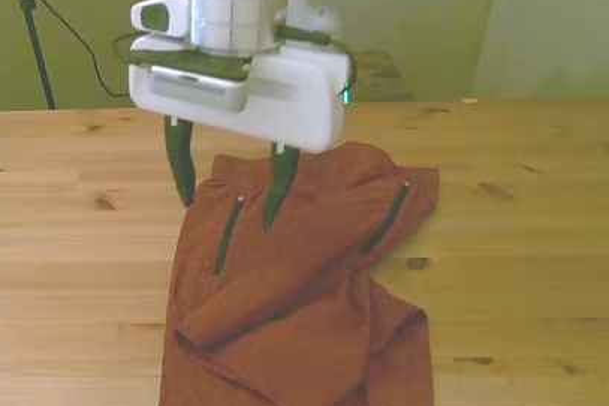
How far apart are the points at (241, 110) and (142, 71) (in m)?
0.103
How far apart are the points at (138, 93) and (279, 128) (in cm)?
14.3
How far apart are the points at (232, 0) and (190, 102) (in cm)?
11.5
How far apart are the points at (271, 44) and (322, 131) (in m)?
0.083
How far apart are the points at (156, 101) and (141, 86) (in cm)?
2.0
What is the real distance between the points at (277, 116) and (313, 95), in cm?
3.8
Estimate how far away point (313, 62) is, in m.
0.468
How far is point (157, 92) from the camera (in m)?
0.548
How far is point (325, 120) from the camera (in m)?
0.482
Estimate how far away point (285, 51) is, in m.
0.476
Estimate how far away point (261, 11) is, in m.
0.462
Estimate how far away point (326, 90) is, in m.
0.472
